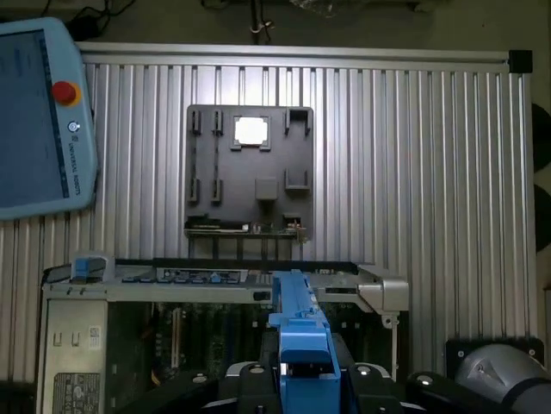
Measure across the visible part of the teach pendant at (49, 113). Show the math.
Physical size ~ 29.9 cm
Edge pixels: (49, 17), (49, 214)
Size in pixels = 214 - 17 = 197 px
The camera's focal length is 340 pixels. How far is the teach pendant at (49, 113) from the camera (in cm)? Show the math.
Distance from the camera = focal length * physical size / size in pixels = 340 * 29.9 / 197 = 51.6 cm
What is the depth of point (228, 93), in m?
0.559
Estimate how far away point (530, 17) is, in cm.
146.5
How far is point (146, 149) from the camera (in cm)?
54.9
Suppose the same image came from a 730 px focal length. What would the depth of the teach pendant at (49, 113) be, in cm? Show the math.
Distance from the camera = focal length * physical size / size in pixels = 730 * 29.9 / 197 = 110.8 cm
